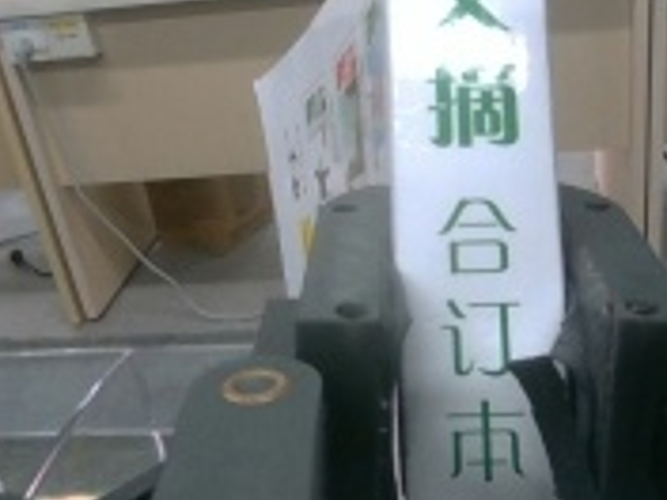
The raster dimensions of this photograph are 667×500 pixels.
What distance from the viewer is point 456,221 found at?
8.9cm

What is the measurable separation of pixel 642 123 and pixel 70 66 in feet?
3.41

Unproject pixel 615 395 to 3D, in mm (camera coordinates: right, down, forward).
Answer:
(26, 13, 75)

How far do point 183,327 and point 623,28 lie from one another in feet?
3.42

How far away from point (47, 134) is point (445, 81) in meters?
1.64

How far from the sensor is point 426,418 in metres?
0.09

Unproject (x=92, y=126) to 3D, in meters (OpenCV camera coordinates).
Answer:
(-0.456, -0.237, 1.595)

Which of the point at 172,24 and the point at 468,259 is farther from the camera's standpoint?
the point at 172,24

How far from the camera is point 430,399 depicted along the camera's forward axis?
8.8cm

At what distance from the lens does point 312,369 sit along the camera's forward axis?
73 millimetres

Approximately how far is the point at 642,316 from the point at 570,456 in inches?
0.73

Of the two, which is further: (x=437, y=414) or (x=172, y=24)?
(x=172, y=24)

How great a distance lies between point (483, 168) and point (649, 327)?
0.085ft

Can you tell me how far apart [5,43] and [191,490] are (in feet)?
5.27

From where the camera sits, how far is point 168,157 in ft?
5.26

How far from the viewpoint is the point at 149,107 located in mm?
1548

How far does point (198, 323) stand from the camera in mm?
1749

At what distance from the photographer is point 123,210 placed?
1898 mm

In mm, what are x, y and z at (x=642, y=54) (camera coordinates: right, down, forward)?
(526, -332, 1351)

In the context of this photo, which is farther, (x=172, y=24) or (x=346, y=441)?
(x=172, y=24)

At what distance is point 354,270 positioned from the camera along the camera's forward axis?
0.278 feet
